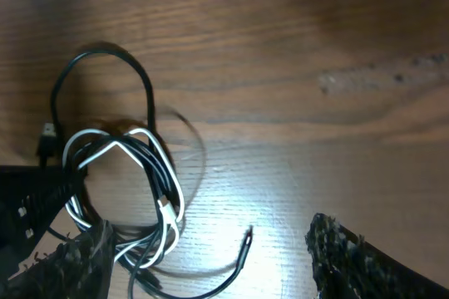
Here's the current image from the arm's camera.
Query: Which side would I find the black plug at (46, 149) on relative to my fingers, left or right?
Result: Pretty sure it's left.
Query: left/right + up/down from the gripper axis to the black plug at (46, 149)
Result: You'd move 16 centimeters to the left and 4 centimeters down.
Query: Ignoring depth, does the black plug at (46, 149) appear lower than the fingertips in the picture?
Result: No.
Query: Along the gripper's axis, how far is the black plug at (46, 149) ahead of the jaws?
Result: About 16 centimeters along the axis.
